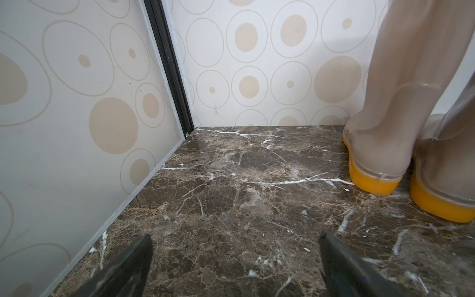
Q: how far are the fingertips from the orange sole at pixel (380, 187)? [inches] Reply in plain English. Roughly 9.8 inches.
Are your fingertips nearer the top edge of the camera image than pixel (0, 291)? Yes.
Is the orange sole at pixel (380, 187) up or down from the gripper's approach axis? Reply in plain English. You'd move down.
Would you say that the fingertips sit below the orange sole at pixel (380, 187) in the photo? Yes.
